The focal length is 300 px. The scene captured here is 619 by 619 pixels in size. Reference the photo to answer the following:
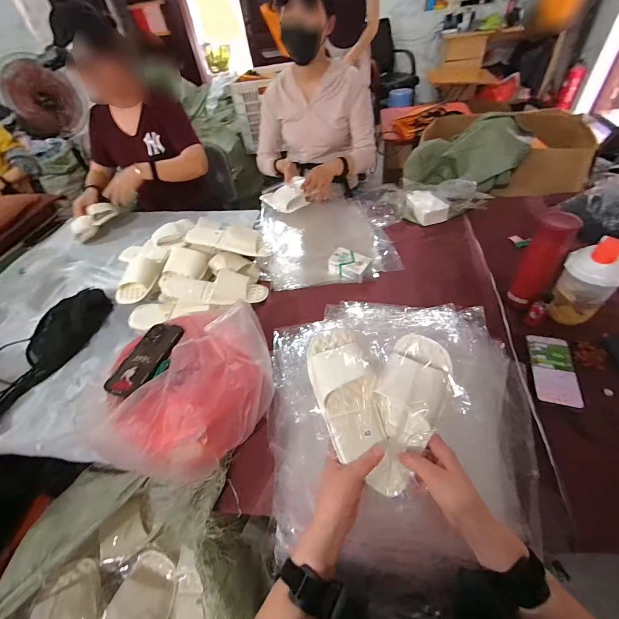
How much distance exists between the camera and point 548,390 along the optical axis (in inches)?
22.65

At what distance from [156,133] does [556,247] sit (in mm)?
1438

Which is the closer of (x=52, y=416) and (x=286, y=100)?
(x=52, y=416)

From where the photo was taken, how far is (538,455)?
49.3 centimetres

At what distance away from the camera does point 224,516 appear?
1.696 feet

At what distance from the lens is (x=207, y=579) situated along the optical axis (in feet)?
1.566

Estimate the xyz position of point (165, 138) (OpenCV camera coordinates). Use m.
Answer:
(-0.609, -0.727, 1.268)

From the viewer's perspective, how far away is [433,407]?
1.417 ft

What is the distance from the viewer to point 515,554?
1.133ft

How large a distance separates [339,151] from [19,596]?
1.487 m

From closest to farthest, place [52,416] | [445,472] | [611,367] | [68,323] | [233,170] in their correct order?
1. [445,472]
2. [611,367]
3. [52,416]
4. [68,323]
5. [233,170]

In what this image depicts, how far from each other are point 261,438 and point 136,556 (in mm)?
348

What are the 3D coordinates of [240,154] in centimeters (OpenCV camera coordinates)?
(-49.8, -112.1, 217.1)

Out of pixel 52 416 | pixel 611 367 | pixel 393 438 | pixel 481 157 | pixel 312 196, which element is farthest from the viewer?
pixel 481 157

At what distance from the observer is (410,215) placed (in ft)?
3.578

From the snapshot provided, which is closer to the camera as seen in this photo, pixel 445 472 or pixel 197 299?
pixel 445 472

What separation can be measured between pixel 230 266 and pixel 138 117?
83.6cm

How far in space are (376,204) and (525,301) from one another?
0.613m

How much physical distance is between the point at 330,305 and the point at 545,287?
50.0 centimetres

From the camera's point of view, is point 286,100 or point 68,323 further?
point 286,100

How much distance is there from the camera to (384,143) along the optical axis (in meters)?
2.456

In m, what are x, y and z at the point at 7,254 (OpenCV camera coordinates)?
(-1.176, -0.213, 1.166)

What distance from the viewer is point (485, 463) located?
19.45 inches
